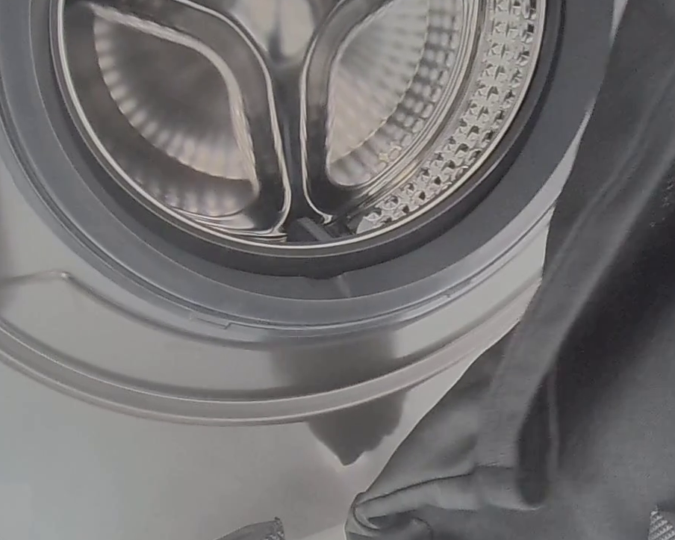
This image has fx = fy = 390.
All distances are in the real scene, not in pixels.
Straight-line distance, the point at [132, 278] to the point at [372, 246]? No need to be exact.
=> ~170 mm
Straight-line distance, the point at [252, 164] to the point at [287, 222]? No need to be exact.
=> ~88 mm
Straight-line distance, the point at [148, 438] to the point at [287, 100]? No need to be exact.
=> ~356 mm
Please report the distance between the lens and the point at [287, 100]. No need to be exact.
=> ~430 mm
